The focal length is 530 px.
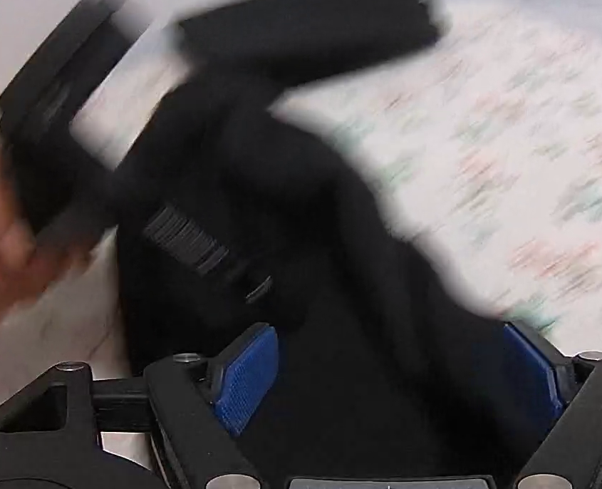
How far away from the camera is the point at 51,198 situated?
0.20 m

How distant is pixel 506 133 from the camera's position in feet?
1.32

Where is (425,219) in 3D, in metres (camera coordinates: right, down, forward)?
(0.080, -0.016, 0.335)

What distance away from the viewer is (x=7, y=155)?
194 millimetres

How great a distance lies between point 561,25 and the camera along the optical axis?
0.60 meters

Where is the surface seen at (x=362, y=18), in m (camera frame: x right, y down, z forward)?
(0.063, -0.251, 0.550)

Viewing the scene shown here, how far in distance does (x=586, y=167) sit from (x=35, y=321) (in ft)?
1.32

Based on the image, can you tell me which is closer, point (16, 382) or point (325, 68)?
point (16, 382)

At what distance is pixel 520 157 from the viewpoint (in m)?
0.37

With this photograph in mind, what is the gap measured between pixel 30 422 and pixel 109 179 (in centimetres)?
12.5

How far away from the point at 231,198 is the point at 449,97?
0.25 meters

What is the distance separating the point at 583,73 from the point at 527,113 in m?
0.12

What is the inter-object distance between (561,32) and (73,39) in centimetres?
59.7

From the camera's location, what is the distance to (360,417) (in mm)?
218

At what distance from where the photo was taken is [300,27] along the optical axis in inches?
20.95

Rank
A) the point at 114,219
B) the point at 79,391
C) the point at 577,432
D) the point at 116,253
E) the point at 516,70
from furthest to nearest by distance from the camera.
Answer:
the point at 516,70 > the point at 116,253 > the point at 114,219 > the point at 79,391 > the point at 577,432

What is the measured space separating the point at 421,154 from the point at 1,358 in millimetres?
336

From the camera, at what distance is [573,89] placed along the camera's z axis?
1.453ft

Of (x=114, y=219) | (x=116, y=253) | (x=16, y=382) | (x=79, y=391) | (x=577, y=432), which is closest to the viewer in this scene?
(x=577, y=432)

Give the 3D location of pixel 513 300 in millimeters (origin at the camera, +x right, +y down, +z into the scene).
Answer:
(113, 31, 267)

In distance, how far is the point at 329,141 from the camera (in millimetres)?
315

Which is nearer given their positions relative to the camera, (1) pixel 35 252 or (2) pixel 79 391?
(2) pixel 79 391

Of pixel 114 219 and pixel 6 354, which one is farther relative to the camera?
pixel 6 354
